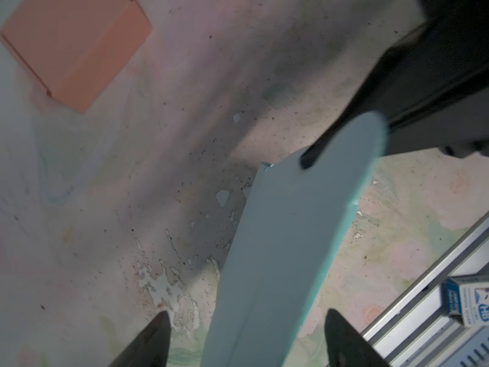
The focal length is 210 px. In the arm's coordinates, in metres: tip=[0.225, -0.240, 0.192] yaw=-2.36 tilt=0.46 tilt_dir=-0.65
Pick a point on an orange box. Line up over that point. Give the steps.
Orange box: at (73, 41)
Going straight down, the gripper lands at: (253, 239)
Gap right in the picture ≈ -0.211 m
Gap up in the picture ≈ 0.229 m
Picture right, in the arm's axes = (cos(yaw), sin(yaw)) = (cos(-2.36), sin(-2.36)) = (-0.710, -0.704)
Picture up, in the arm's axes = (-sin(yaw), cos(yaw)) = (0.704, -0.710)
Move = gap right × picture right + gap up × picture up = -0.211 × (-0.710, -0.704) + 0.229 × (0.704, -0.710) = (0.311, -0.014) m
Goal = tip + move = (0.225, -0.240) + (0.311, -0.014) = (0.536, -0.254) m
Length of the move = √(0.311² + (-0.014)²) = 0.311 m
Lined up to begin with (within 0.02 m)? 0.311 ≥ 0.02, so no
